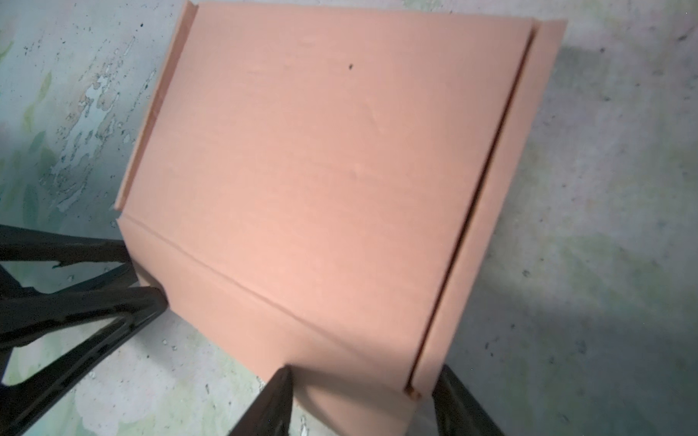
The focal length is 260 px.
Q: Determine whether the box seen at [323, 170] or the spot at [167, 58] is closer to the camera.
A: the box seen at [323, 170]
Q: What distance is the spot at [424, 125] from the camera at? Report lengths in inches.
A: 3.0 in
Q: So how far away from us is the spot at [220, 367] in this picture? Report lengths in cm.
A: 14.1 cm
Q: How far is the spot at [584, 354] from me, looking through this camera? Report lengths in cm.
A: 8.7 cm
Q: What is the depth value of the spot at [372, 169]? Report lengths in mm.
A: 81 mm
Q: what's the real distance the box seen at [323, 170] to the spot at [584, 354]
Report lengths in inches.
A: 4.3 in
